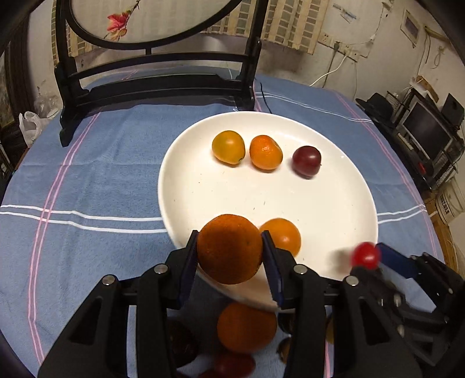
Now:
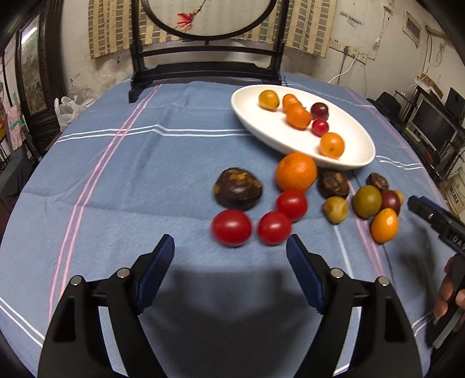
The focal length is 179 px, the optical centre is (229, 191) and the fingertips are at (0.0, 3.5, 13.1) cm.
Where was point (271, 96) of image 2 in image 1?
[231, 144]
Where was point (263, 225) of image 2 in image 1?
out of view
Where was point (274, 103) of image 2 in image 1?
[237, 155]
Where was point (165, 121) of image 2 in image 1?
[86, 197]
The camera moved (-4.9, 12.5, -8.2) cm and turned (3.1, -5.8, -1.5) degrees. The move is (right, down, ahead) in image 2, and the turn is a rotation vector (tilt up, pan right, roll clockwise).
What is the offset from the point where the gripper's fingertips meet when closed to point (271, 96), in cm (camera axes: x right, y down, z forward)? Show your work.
In image 1: (231, 144)
Lens distortion: too large to triangulate
Depth ≈ 27.4 cm
Right of the camera ≈ 7.2 cm
Down from the camera ≈ -16.4 cm
Offset = (right, down, depth) − fingertips = (7.2, -16.4, 27.4) − (0.0, 3.5, 13.1) = (7.2, -19.9, 14.3) cm
Between the fingers? no
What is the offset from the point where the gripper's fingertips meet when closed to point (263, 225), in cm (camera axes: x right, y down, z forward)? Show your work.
In image 1: out of view, so can't triangulate
Depth ≈ 14.0 cm
Right of the camera = (x − centre x) × depth / focal length = (263 − 229) × 14.0 / 179 = 2.7 cm
Down from the camera = (y − centre y) × depth / focal length = (225 − 191) × 14.0 / 179 = 2.7 cm
Offset = (right, down, depth) − fingertips = (2.7, 2.7, 14.0) − (0.0, 3.5, 13.1) = (2.7, -0.8, 0.9) cm
Between the fingers? maybe
